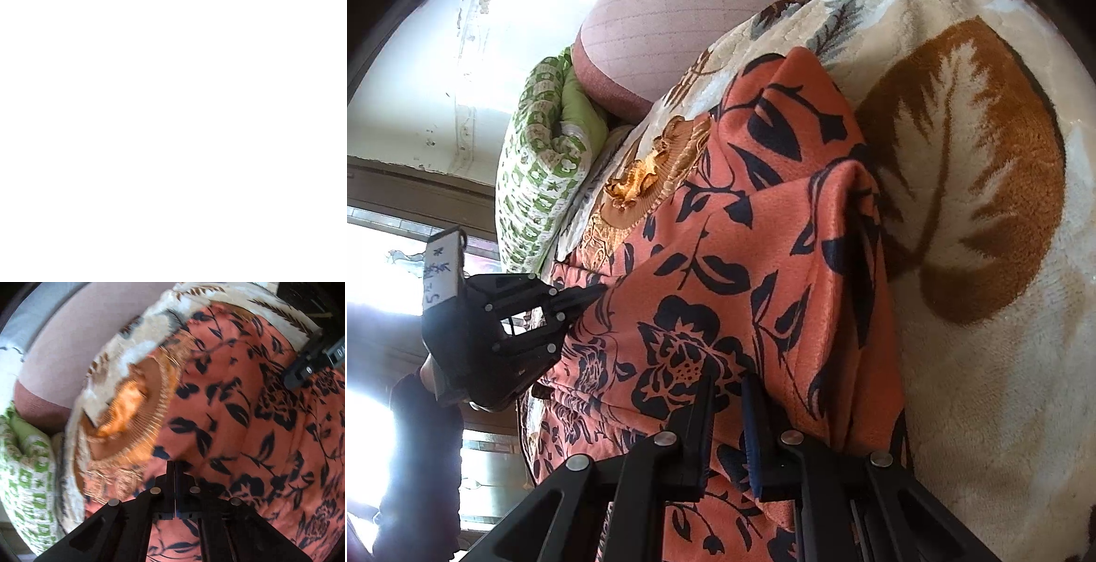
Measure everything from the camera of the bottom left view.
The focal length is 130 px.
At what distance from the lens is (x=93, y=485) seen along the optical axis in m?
0.167

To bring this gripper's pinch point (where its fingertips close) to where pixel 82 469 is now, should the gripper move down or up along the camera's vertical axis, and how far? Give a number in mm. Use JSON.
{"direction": "down", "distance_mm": 38}

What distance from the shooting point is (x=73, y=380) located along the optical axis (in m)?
0.264

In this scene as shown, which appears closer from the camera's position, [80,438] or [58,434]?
[80,438]

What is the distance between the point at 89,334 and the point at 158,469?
382 mm

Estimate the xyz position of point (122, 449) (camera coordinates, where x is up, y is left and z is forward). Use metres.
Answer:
(-0.024, 0.062, 0.159)

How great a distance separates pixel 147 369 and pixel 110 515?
174 mm

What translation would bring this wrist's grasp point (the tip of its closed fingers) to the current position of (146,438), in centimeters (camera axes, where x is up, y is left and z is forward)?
(2.6, 2.9, 1.8)

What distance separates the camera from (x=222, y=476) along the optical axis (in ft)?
0.348

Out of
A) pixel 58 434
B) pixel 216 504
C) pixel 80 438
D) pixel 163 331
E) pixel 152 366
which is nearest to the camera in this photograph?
pixel 216 504

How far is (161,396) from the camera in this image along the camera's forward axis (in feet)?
0.491

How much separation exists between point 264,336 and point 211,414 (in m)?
0.133

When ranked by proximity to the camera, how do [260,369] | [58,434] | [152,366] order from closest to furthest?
[260,369] < [152,366] < [58,434]

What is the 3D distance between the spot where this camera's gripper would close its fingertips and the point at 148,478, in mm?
29

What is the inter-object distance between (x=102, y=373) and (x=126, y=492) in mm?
227

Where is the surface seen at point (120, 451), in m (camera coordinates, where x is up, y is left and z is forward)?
(-0.027, 0.065, 0.159)

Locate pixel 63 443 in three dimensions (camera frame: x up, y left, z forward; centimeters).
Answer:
(-3.2, 26.9, 24.5)

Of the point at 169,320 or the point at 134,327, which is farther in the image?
the point at 134,327

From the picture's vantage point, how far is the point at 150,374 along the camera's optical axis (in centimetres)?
16.6

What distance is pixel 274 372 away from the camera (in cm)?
10.4

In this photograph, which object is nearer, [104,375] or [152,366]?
[152,366]

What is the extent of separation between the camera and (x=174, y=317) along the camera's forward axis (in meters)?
0.191

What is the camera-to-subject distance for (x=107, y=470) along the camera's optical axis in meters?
0.163

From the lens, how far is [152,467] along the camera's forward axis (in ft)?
0.434

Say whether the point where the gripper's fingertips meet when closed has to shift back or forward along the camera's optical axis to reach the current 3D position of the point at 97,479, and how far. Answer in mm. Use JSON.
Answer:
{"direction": "forward", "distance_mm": 36}

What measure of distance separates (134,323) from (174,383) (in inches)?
9.73

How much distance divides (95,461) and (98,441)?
31 mm
